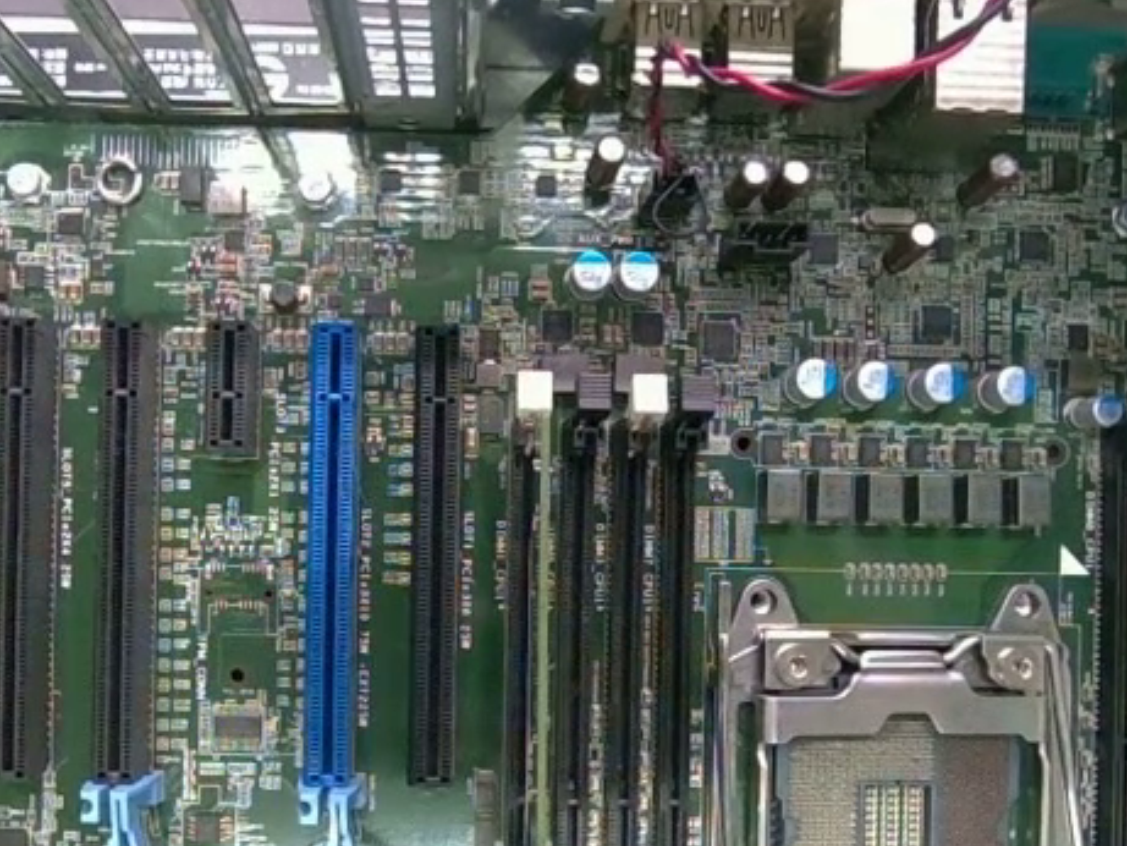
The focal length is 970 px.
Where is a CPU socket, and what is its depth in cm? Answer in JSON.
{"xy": [898, 803], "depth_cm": 19.7}
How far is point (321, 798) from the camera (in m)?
0.19
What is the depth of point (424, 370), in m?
0.19
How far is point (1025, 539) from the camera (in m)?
0.20
